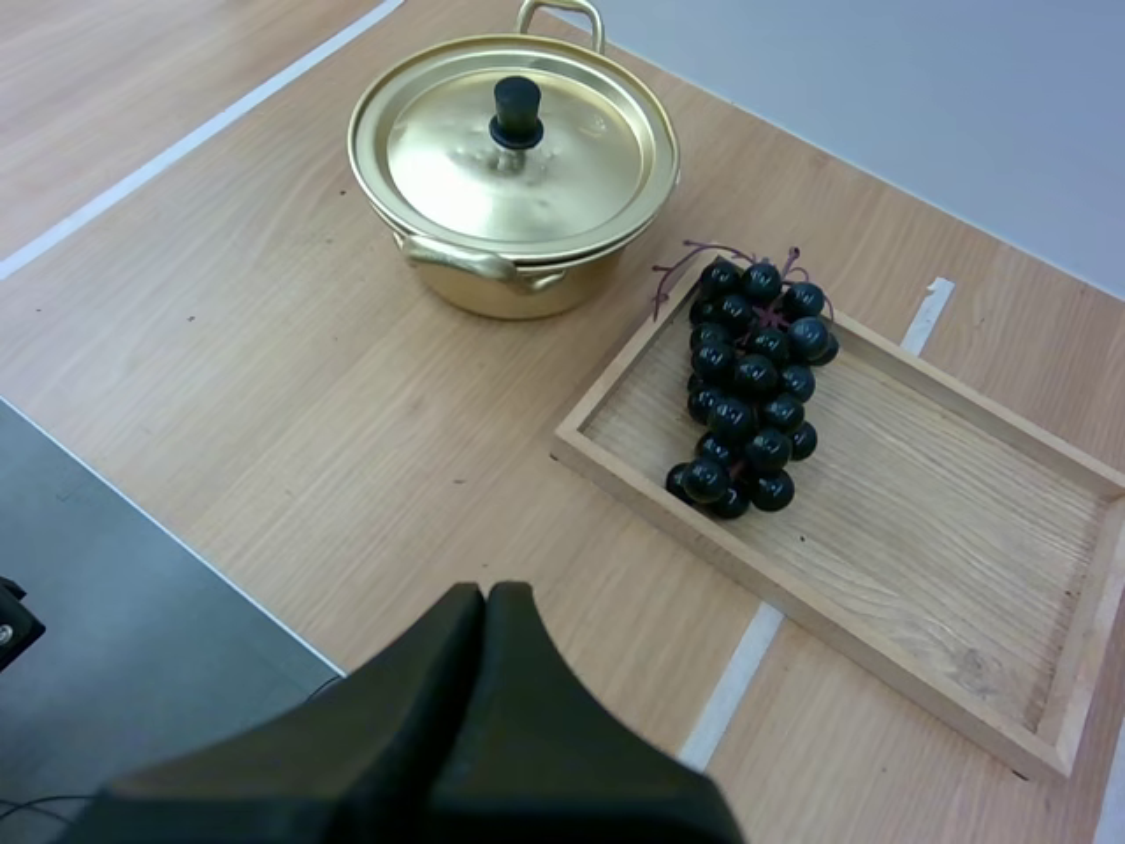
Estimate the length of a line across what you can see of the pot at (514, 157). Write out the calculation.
True size ≈ 16.6 cm
Edge pixels: (446, 42), (599, 289)
Size in the image = √((599 − 446)² + (289 − 42)²) = 291 px
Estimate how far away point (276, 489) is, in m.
0.333
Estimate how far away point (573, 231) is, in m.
0.328
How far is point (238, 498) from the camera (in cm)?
32.9
